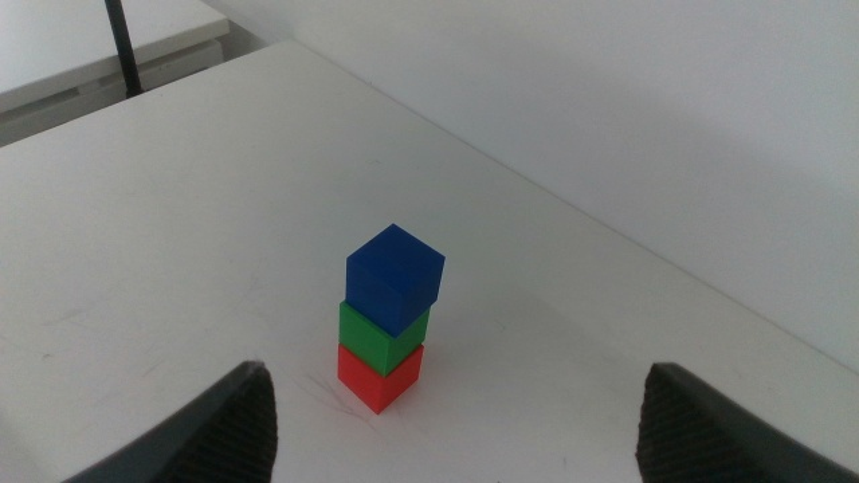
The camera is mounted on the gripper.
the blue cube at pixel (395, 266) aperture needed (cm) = 6.8
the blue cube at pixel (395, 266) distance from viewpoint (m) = 0.413
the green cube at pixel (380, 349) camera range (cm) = 45.0
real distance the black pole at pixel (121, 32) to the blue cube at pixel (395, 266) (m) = 0.563
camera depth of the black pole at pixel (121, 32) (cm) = 75.2
